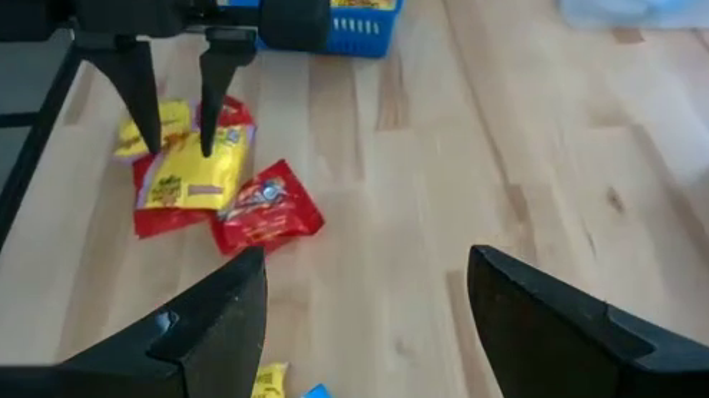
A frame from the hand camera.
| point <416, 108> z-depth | 0.393 m |
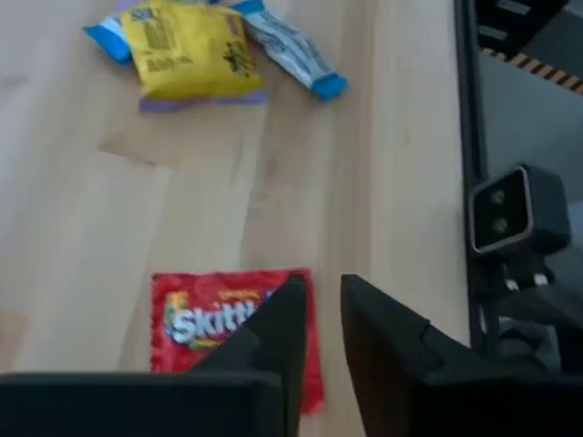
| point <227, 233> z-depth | 0.217 m |
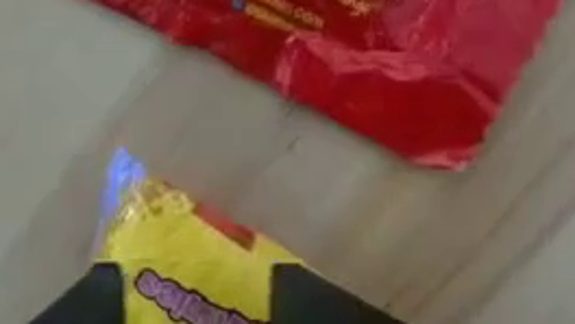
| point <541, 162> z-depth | 0.137 m |
